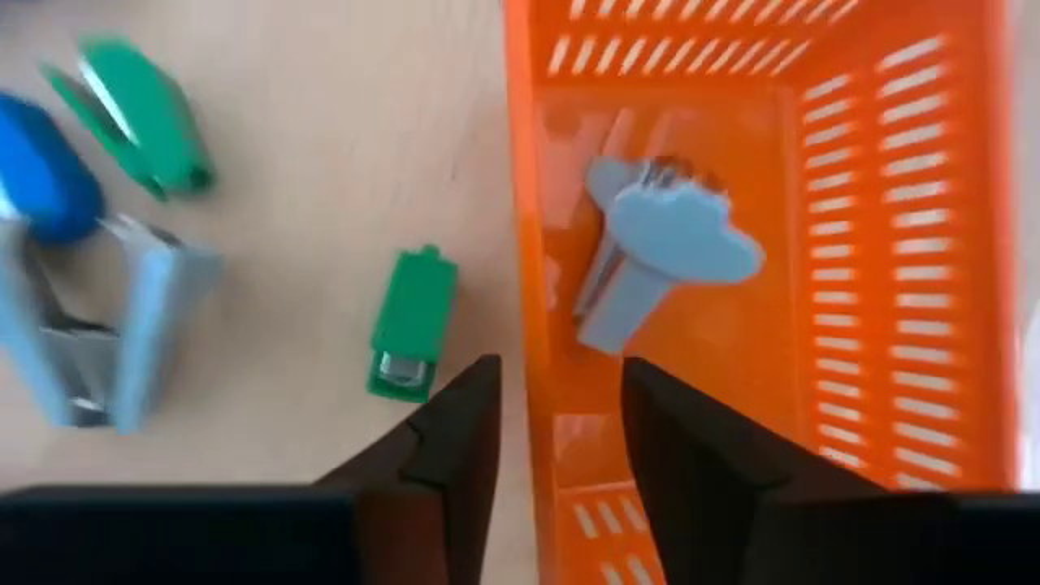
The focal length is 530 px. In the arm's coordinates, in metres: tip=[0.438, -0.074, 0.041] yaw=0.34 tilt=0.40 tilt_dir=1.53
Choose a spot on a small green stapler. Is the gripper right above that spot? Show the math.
Small green stapler: pixel (410, 327)
Spot straight below the gripper: (523, 354)
Error right in the image: about -0.035 m
Error up in the image: about 0.010 m
Image right, in the arm's axes = (cos(yaw), sin(yaw)) = (cos(0.34), sin(0.34)) = (0.943, 0.333)
Image up, in the arm's axes = (-sin(yaw), cos(yaw)) = (-0.333, 0.943)
Move = error right * image right + error up * image up = -0.035 * (0.943, 0.333) + 0.010 * (-0.333, 0.943) = (-0.036, -0.002) m
Target = tip + move = (0.438, -0.074) + (-0.036, -0.002) = (0.402, -0.076) m
Length of the move = sqrt((-0.036)^2 + (-0.002)^2) = 0.036 m
Lined up (within 0.02 m)? 0.036 >= 0.02, so no
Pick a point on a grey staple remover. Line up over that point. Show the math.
Grey staple remover: pixel (658, 244)
Spot straight below the gripper: (523, 354)
Error right in the image: about 0.027 m
Error up in the image: about 0.031 m
Image right, in the arm's axes = (cos(yaw), sin(yaw)) = (cos(0.34), sin(0.34)) = (0.943, 0.333)
Image up, in the arm's axes = (-sin(yaw), cos(yaw)) = (-0.333, 0.943)
Move = error right * image right + error up * image up = 0.027 * (0.943, 0.333) + 0.031 * (-0.333, 0.943) = (0.015, 0.038) m
Target = tip + move = (0.438, -0.074) + (0.015, 0.038) = (0.453, -0.036) m
Length of the move = sqrt(0.015^2 + 0.038^2) = 0.041 m
Already lined up (within 0.02 m)? 0.041 >= 0.02, so no
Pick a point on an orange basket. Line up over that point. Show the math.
Orange basket: pixel (910, 293)
Spot straight below the gripper: (523, 354)
Error right in the image: about 0.102 m
Error up in the image: about 0.019 m
Image right, in the arm's axes = (cos(yaw), sin(yaw)) = (cos(0.34), sin(0.34)) = (0.943, 0.333)
Image up, in the arm's axes = (-sin(yaw), cos(yaw)) = (-0.333, 0.943)
Move = error right * image right + error up * image up = 0.102 * (0.943, 0.333) + 0.019 * (-0.333, 0.943) = (0.090, 0.052) m
Target = tip + move = (0.438, -0.074) + (0.090, 0.052) = (0.528, -0.022) m
Length of the move = sqrt(0.090^2 + 0.052^2) = 0.104 m
Already lined up (within 0.02 m)? 0.104 >= 0.02, so no
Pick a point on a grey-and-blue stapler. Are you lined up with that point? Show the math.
Grey-and-blue stapler: pixel (90, 327)
Spot straight below the gripper: (523, 354)
Error right in the image: about -0.120 m
Error up in the image: about 0.009 m
Image right, in the arm's axes = (cos(yaw), sin(yaw)) = (cos(0.34), sin(0.34)) = (0.943, 0.333)
Image up, in the arm's axes = (-sin(yaw), cos(yaw)) = (-0.333, 0.943)
Move = error right * image right + error up * image up = -0.120 * (0.943, 0.333) + 0.009 * (-0.333, 0.943) = (-0.116, -0.031) m
Target = tip + move = (0.438, -0.074) + (-0.116, -0.031) = (0.322, -0.105) m
Length of the move = sqrt((-0.116)^2 + (-0.031)^2) = 0.120 m
Lined up (within 0.02 m)? 0.120 >= 0.02, so no
